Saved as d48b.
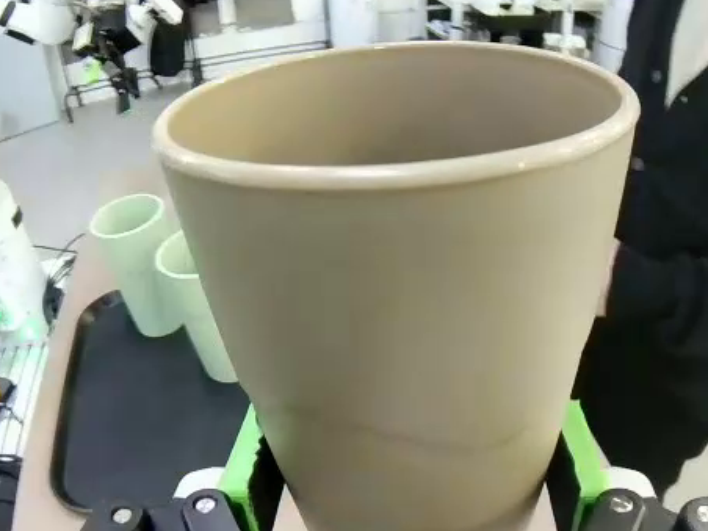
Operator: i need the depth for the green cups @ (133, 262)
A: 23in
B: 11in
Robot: A
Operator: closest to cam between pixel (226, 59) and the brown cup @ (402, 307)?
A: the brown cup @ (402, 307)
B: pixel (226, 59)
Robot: A
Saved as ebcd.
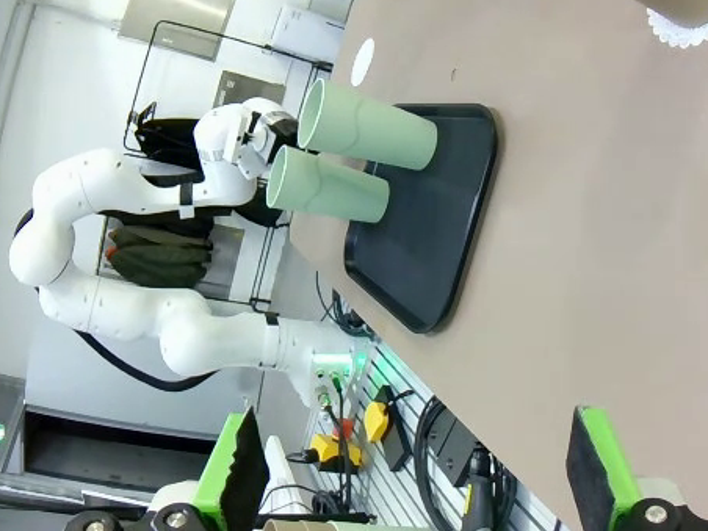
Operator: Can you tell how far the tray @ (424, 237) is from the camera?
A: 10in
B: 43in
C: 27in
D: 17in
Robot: C
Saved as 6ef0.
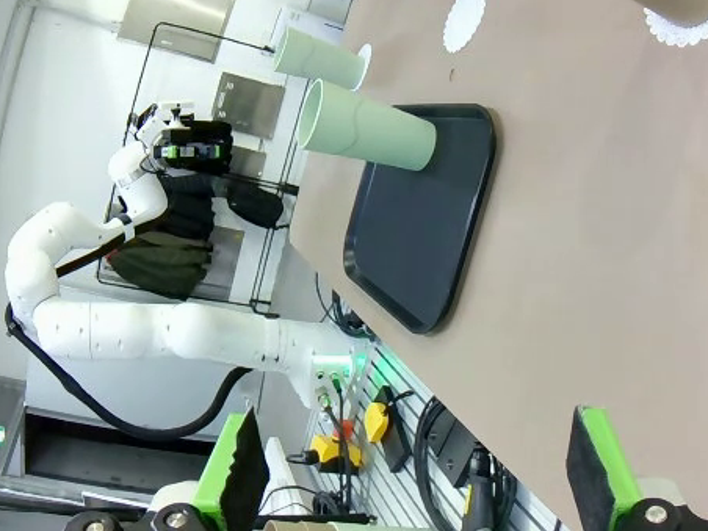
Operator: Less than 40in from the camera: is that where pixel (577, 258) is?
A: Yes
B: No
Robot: A
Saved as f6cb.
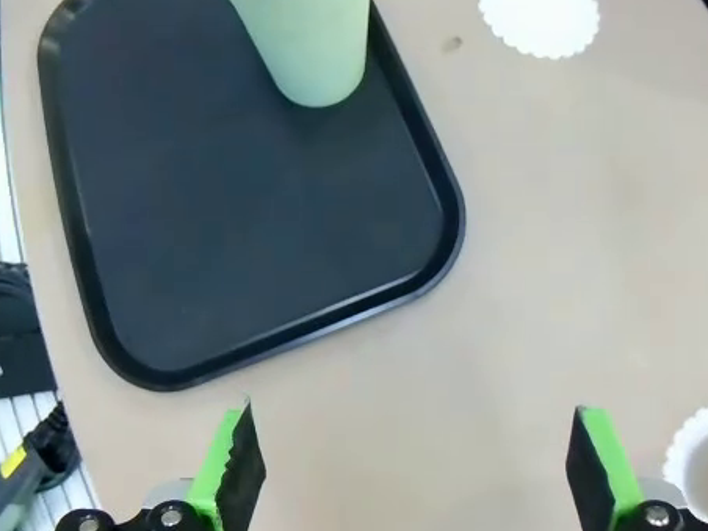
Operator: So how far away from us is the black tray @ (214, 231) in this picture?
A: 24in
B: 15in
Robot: B
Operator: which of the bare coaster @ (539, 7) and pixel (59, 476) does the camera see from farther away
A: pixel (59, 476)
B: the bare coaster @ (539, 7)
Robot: A
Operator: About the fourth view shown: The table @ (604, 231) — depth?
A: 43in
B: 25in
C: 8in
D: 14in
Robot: D
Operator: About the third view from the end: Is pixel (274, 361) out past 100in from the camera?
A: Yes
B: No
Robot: B
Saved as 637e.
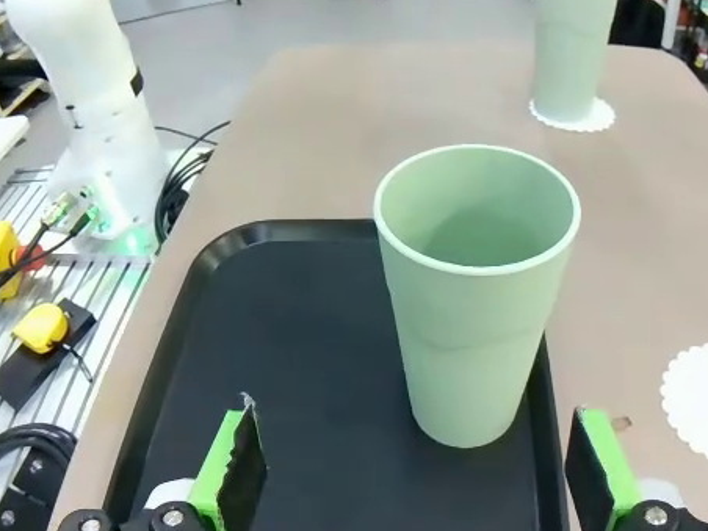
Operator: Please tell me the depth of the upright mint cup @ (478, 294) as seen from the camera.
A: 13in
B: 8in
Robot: B
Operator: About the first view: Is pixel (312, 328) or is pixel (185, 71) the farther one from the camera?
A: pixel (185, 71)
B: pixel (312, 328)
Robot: A
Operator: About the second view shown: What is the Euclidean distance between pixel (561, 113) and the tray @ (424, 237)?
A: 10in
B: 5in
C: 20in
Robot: A
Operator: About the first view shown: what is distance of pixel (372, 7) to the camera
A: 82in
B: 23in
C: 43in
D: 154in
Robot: D
